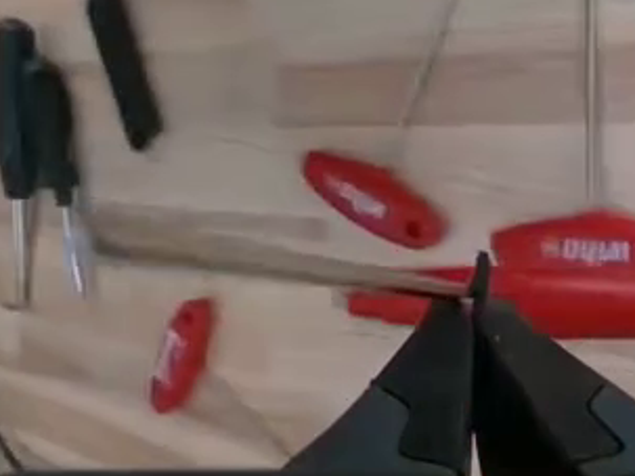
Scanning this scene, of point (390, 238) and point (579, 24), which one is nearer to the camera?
point (579, 24)

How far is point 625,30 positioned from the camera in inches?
8.97

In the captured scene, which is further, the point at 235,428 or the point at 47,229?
the point at 47,229

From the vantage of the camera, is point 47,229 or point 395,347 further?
point 47,229

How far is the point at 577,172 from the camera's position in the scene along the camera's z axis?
0.25 meters

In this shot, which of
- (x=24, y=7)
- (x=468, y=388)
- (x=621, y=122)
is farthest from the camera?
(x=24, y=7)

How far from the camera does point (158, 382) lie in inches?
16.03

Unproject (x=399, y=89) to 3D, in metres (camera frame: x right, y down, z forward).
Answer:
(0.036, -0.065, 0.293)

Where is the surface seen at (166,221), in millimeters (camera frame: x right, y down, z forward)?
(-86, -10, 408)

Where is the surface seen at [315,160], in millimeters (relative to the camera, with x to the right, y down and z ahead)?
(0, -36, 316)

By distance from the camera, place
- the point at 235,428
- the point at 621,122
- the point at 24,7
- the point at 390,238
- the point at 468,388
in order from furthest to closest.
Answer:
the point at 24,7, the point at 235,428, the point at 390,238, the point at 621,122, the point at 468,388

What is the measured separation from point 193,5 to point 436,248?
19.5 cm

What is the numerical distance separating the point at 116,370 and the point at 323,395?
0.17m

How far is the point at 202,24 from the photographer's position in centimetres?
37.0

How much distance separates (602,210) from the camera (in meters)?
0.24

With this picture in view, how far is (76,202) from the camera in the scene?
467mm

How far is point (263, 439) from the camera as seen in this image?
0.38m

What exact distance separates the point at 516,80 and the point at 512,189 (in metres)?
0.04

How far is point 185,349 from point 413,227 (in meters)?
0.17

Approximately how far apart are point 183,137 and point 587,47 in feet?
0.76

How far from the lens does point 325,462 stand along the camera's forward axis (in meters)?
0.06

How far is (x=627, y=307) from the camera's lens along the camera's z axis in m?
0.23

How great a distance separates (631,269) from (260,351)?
0.20 metres
